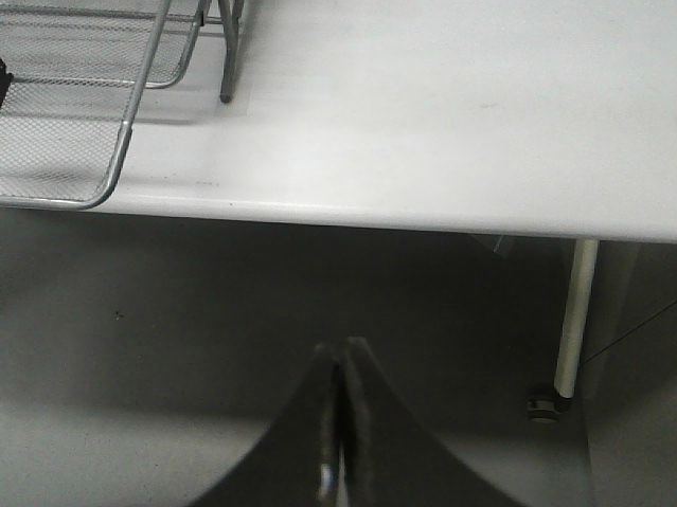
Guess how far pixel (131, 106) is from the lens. about 370mm
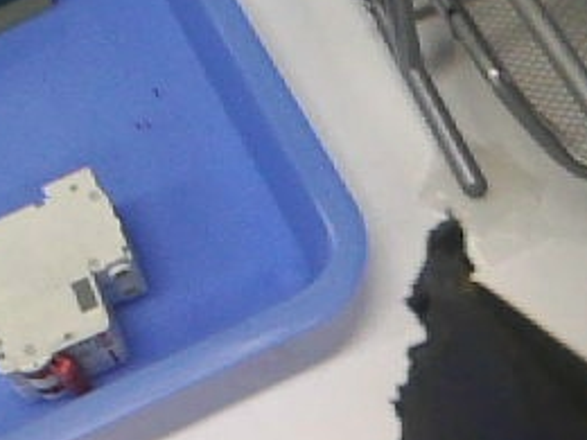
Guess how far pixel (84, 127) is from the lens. about 485mm
